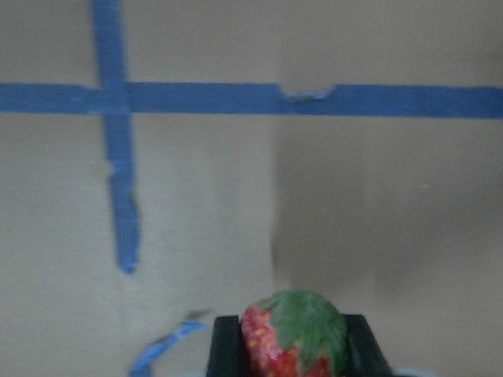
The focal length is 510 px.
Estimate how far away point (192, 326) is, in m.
0.19
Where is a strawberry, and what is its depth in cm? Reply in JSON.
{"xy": [295, 332], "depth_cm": 13.6}
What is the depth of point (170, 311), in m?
0.18
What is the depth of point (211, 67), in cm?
15.9
